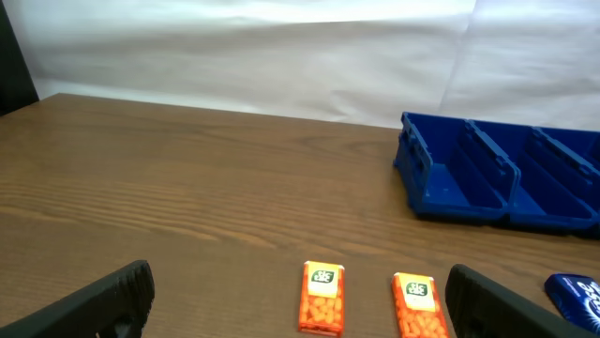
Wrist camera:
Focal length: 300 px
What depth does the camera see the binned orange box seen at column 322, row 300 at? 25.8 cm
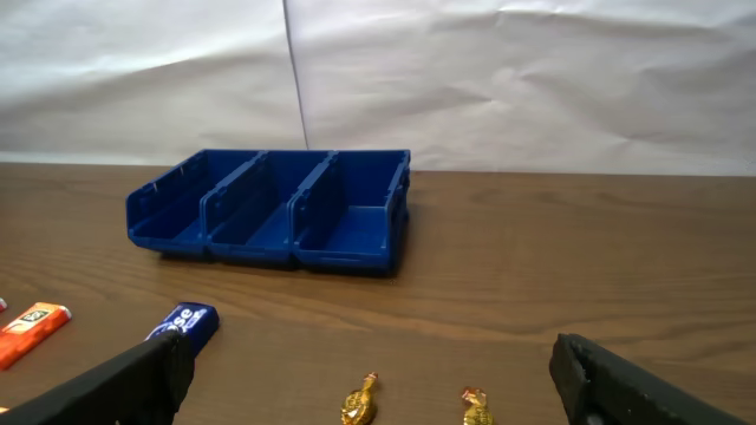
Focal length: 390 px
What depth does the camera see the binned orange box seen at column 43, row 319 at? 35.1 cm
